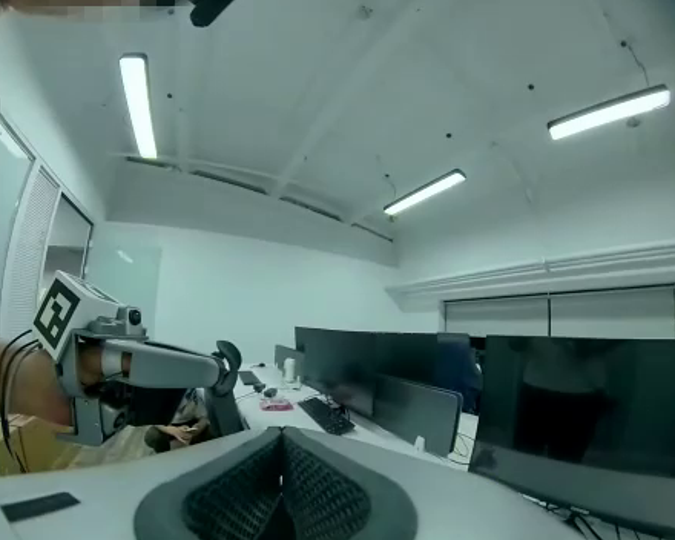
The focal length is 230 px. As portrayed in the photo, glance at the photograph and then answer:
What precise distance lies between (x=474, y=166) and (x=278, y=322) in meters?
3.515

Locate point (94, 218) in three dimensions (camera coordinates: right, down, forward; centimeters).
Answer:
(-286.1, -79.9, 189.1)

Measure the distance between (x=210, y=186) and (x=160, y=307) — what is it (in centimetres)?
200.7

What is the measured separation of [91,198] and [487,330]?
5.797 m

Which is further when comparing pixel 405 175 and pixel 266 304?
pixel 405 175

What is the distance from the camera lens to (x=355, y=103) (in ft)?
7.756

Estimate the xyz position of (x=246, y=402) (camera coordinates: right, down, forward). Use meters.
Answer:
(-0.491, 0.742, 1.088)

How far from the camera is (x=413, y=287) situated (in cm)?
423.0

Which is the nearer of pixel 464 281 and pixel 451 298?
pixel 464 281

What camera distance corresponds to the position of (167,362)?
141 mm

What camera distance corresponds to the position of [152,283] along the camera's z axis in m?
2.335

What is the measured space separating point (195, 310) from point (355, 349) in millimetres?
2417

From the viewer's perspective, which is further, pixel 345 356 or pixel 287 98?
pixel 287 98

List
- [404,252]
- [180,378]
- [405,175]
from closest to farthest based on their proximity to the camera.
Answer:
1. [180,378]
2. [405,175]
3. [404,252]

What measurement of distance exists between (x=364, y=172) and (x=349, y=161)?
0.318m

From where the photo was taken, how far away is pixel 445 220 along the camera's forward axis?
4104 millimetres

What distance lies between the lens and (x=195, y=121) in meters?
2.350

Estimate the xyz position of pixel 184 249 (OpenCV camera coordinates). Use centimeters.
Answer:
(-201.0, -34.9, 270.0)

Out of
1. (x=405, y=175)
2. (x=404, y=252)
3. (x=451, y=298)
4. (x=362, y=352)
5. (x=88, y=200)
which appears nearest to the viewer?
(x=362, y=352)

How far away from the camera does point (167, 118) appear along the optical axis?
2.221 metres

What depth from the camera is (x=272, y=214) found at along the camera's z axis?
363.9 centimetres

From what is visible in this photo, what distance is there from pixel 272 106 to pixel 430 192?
2.031 m

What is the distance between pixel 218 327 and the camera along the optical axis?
2.644 m
